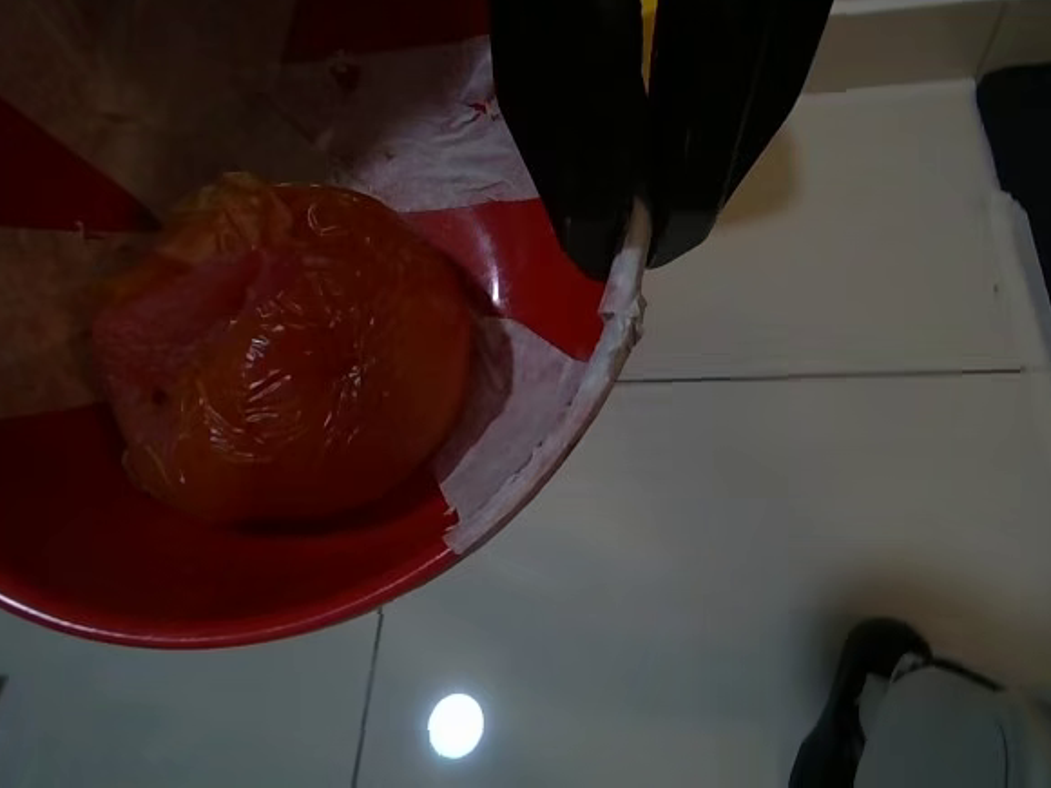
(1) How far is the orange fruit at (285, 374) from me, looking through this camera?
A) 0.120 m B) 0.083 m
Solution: A
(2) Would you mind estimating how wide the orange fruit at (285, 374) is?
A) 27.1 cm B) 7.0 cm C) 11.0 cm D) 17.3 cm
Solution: B
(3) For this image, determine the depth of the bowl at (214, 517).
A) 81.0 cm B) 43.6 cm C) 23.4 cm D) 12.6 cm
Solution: D
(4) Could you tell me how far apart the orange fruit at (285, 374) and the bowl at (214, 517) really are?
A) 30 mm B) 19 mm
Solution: A
